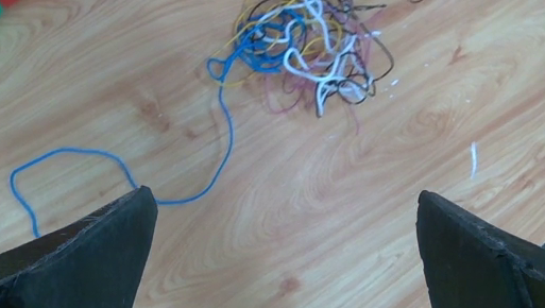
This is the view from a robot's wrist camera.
<question>What's the z-distance of point [51, 214] from the camera? A rough figure will do.</question>
<answer>324 mm.</answer>
<question>Camera-to-point [267, 237] range? A rough figure will do.</question>
<answer>365 mm.</answer>
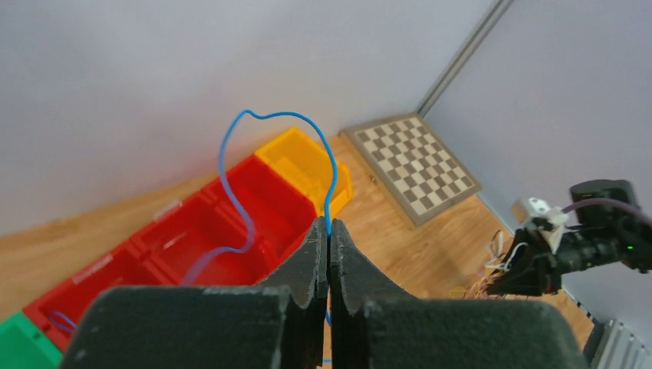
<question>What's the z-distance of point [360, 33] from the camera? A rough figure will do.</question>
<answer>573 mm.</answer>
<question>Camera-to-point [104, 277] range? A rough figure will do.</question>
<answer>415 mm.</answer>
